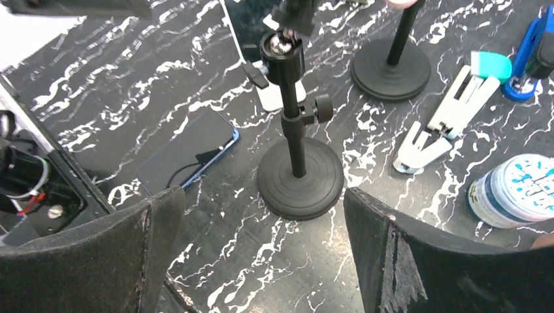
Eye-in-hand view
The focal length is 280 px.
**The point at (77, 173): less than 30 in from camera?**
yes

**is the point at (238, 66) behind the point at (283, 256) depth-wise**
yes

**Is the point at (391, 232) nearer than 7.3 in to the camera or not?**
yes

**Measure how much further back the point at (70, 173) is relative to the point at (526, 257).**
about 14.9 in

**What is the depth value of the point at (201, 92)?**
about 17.7 in

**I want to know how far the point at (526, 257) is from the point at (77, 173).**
about 20.0 in

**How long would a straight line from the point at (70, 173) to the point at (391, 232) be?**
about 18.9 in

